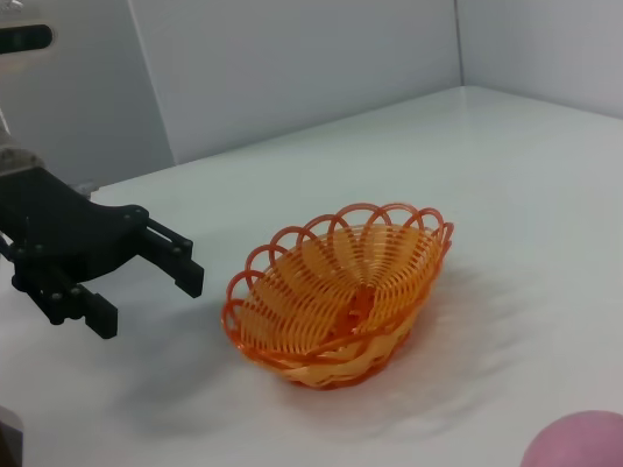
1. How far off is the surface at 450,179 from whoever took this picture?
62.8 centimeters
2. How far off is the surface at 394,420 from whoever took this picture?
34.3 centimeters
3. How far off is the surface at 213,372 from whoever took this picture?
41.4 centimeters
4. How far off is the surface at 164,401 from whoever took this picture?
39.6 centimeters
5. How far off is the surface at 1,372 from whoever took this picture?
46.2 centimeters
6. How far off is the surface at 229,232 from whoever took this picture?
61.5 centimeters
